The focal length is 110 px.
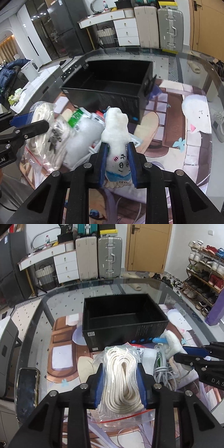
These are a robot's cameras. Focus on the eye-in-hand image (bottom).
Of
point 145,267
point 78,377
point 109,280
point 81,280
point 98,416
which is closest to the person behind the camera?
point 98,416

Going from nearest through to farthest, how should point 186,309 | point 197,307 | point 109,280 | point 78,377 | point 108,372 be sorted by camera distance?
1. point 108,372
2. point 78,377
3. point 186,309
4. point 109,280
5. point 197,307

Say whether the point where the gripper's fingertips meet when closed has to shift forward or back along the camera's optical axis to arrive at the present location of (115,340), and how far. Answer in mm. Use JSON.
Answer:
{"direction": "forward", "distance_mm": 90}

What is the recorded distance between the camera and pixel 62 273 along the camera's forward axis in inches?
50.92

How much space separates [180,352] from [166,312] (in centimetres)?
22.5

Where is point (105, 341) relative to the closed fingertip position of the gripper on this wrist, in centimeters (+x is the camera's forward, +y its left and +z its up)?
(8.7, 2.4, 2.7)

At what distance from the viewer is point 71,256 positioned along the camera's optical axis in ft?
3.651

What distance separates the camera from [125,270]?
1860mm

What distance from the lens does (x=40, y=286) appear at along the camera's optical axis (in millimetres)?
1467

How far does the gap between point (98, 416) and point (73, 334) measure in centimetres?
20.8

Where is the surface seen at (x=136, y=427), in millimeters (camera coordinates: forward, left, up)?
(135, -40, -167)

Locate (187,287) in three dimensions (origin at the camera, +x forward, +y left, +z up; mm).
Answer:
(1289, -1229, 822)

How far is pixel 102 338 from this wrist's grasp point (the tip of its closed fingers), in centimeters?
9.0

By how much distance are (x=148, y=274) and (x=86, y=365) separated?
2.264m

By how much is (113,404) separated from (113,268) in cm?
167.5

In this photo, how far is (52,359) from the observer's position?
0.228 metres

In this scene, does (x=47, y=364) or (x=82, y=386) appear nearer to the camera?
(x=82, y=386)

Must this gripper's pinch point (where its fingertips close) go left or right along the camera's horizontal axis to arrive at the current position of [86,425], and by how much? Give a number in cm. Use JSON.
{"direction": "left", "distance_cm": 2.8}

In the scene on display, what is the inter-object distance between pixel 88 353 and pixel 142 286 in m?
0.521

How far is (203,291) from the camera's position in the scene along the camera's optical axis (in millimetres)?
949

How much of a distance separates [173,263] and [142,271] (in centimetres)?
72.0

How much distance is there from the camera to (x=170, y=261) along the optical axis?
1.636 m

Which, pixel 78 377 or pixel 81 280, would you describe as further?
pixel 81 280

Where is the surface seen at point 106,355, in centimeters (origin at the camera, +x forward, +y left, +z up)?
(11.7, 0.6, -2.2)

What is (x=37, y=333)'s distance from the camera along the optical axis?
334 millimetres

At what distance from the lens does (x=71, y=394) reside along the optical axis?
0.066m

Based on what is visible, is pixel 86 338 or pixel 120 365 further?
pixel 86 338
